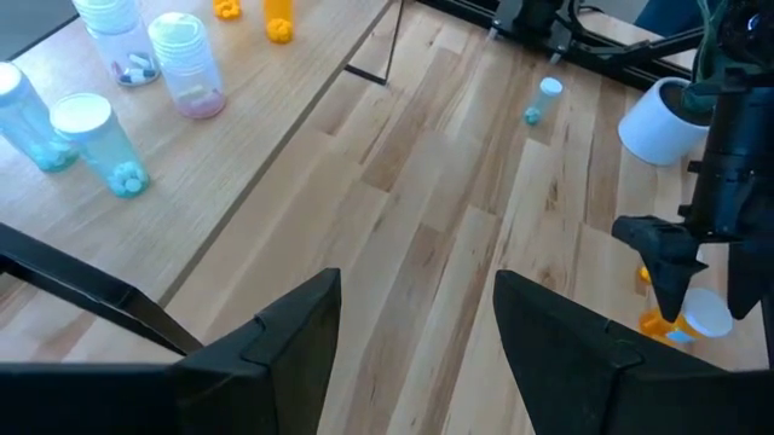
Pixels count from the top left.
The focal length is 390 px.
the orange bottle at x=705, y=320 is the destination; in depth from the camera, the small white-capped bottle at x=175, y=29 goes farther
As seen in the photo, from the orange bottle at x=705, y=320 the gripper is off to the left.
The side of the image the orange bottle at x=705, y=320 must move toward to reach the small white-capped bottle at x=175, y=29 is the left.
